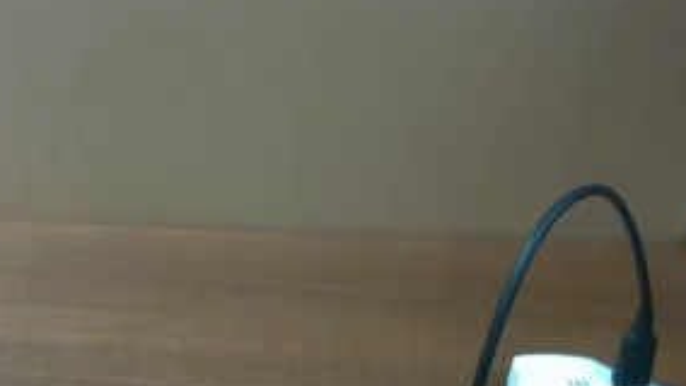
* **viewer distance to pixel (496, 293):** 567 mm
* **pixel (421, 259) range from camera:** 611 mm
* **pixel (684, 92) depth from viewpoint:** 623 mm
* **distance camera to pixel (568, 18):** 598 mm
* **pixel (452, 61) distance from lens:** 604 mm
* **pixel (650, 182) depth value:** 651 mm
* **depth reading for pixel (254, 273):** 570 mm
